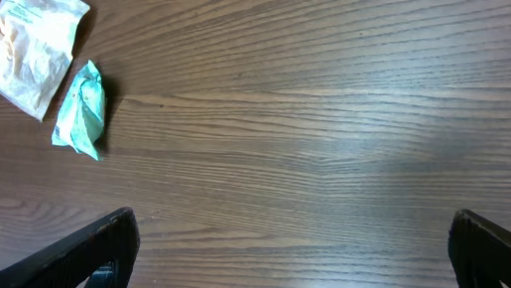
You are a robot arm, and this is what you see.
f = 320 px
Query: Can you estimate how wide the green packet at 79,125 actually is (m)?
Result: Looks like 0.054 m.
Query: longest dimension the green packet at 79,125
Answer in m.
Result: Roughly 0.109 m at its longest.
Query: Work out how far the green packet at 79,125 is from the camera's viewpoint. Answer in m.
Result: The depth is 0.417 m.
